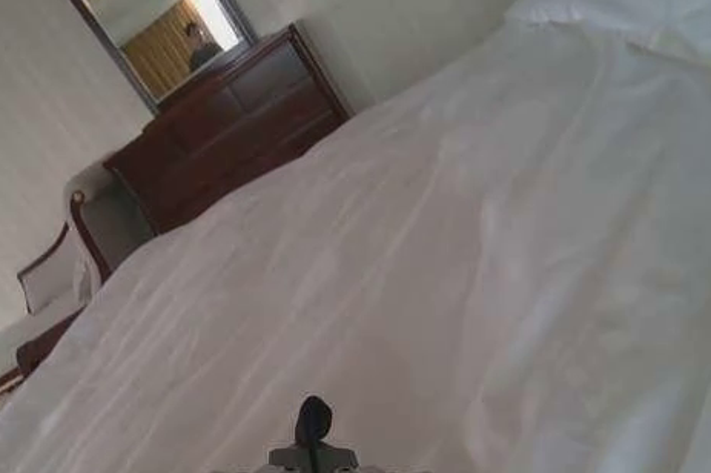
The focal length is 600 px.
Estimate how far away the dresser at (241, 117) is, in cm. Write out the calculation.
Physical span ≈ 114.0 cm
Opposite edges: (126, 185), (322, 70)
Span in the image = sqrt((322 - 126)^2 + (185 - 70)^2) = 227 px
Distance from the camera = focal length * physical span / span in the image = 600 * 114.0 / 227 = 301.3 cm
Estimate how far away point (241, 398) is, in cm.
58.1
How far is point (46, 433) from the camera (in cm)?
85.8
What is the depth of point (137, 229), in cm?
332.3
